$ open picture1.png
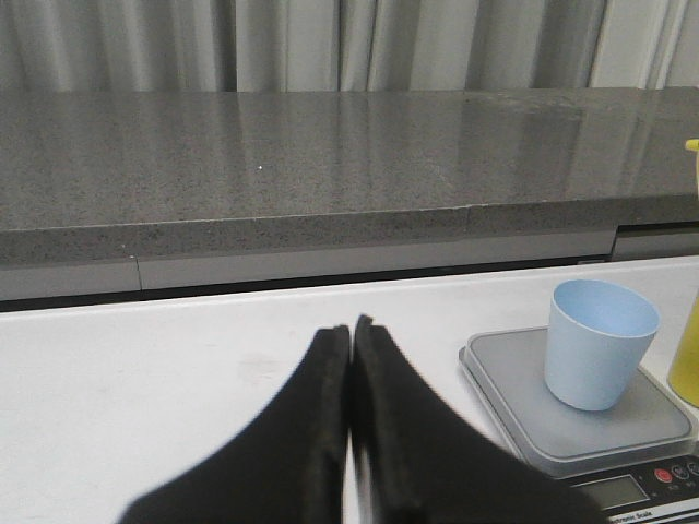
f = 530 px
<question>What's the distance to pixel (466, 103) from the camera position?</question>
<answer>42.8in.</answer>
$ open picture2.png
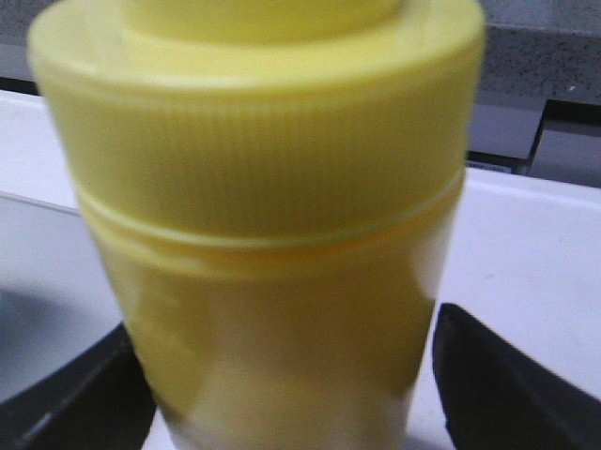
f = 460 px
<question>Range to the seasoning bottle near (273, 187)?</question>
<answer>2.6in.</answer>
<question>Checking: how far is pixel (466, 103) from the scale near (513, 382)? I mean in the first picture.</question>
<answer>29.8in.</answer>
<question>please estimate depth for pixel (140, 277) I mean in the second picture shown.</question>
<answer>2.9in.</answer>
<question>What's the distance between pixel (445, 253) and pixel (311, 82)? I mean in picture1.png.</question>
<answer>24.8in.</answer>
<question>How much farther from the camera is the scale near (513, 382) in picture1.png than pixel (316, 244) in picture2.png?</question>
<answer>14.9in.</answer>
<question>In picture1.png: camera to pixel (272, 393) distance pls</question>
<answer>18.7in.</answer>
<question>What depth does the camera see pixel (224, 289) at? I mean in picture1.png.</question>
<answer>24.1in.</answer>
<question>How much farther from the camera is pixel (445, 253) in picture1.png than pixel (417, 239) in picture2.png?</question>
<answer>22.5in.</answer>
